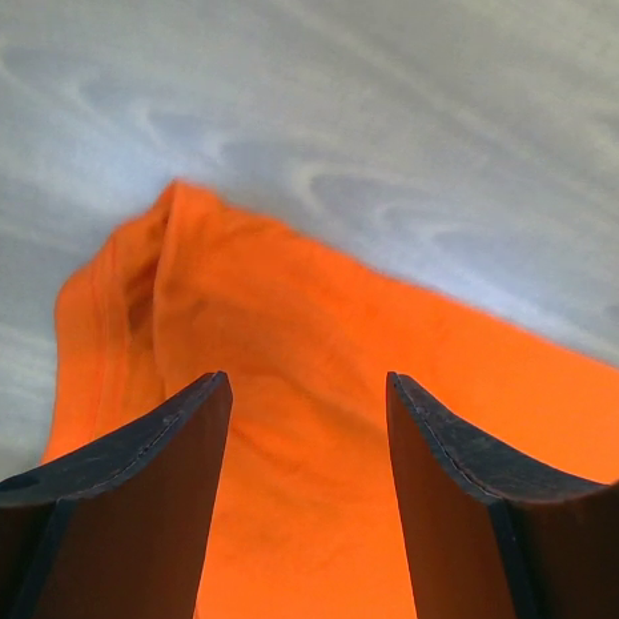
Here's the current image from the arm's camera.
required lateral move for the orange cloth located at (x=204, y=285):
Left.
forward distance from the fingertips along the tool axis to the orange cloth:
5.4 centimeters.
